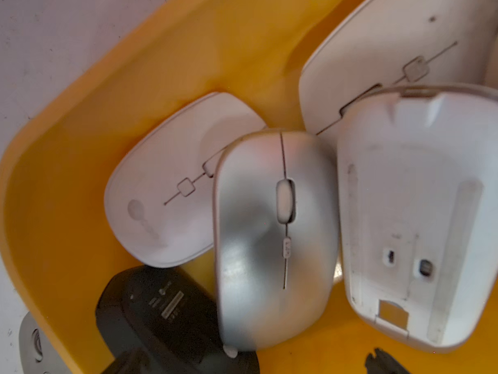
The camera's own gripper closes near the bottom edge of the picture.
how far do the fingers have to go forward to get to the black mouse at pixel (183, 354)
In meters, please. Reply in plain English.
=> In the pointing direction, the distance still to close between the jaws and the black mouse at pixel (183, 354) is 0.022 m.
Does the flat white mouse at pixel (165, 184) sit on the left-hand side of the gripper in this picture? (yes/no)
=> Yes
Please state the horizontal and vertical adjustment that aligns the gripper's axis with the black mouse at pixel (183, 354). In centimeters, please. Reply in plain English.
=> The in-plane displacement from the gripper axis to the black mouse at pixel (183, 354) amounts to 3.2 cm to the left and 2.3 cm down.
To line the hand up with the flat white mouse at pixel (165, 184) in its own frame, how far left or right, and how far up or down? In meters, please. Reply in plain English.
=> The alignment correction needed for the flat white mouse at pixel (165, 184) in the gripper's own frame is 0.041 m to the left and 0.041 m up.
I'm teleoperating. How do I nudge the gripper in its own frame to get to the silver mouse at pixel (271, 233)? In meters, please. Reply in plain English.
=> The TCP reaches the silver mouse at pixel (271, 233) after a tool-frame translation of 0.008 m to the right, 0.027 m up and 0.039 m forward.
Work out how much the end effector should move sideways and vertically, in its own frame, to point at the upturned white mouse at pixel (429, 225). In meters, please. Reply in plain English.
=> To center the upturned white mouse at pixel (429, 225) on the tool axis, the gripper moves 0.059 m to the right and 0.042 m up.
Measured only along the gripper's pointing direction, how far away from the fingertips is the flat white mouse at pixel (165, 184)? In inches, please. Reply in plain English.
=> The gripper's remaining advance to be level with the flat white mouse at pixel (165, 184) is 2.3 in.
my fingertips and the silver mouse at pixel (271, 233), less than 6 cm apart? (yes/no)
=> Yes
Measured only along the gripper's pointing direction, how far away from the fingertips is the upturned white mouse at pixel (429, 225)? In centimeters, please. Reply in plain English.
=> Moving straight along its axis, the tool tip reaches the level of the upturned white mouse at pixel (429, 225) after 1.9 cm.
